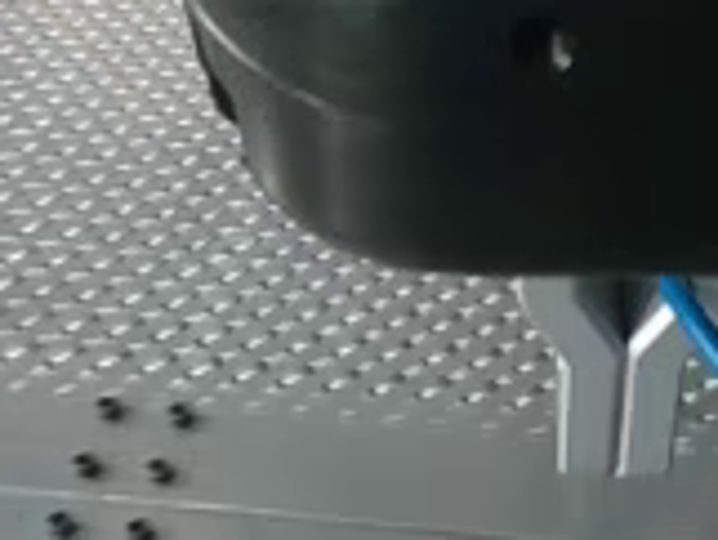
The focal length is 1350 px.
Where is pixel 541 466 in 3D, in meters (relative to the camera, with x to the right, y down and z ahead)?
(0.073, 0.079, 0.538)

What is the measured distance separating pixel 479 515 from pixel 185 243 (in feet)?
0.694

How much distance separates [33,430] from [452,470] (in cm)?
17.3

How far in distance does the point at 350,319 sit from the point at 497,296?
67 mm

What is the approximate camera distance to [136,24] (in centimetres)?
79.1

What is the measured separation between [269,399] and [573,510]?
13.8 cm

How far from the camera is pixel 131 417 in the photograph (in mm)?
572

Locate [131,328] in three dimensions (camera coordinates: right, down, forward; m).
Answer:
(-0.099, 0.026, 0.612)

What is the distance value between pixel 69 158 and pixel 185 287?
11.8cm

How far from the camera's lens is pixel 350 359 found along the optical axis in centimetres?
58.9

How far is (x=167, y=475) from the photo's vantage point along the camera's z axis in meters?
0.546

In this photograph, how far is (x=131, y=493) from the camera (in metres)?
0.543

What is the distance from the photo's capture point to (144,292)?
0.629 m

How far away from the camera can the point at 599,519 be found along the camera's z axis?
0.515 m

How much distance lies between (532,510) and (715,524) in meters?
0.072

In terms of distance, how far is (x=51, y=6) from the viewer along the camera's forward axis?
808 mm

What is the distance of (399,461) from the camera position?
545 millimetres

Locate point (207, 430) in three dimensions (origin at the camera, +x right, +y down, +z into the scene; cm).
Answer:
(-6.2, 6.6, 56.4)
